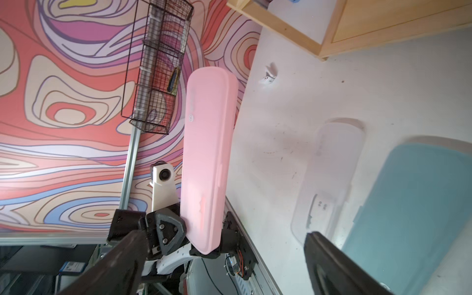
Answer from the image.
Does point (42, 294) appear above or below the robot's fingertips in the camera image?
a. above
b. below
b.
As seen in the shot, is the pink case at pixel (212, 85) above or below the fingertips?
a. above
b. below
a.
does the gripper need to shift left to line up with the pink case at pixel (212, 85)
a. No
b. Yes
b.
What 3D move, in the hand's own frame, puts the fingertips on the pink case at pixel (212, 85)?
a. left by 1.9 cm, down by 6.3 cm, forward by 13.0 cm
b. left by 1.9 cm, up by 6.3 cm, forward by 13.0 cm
b.
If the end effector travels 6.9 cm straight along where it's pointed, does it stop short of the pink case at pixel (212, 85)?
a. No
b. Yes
b.
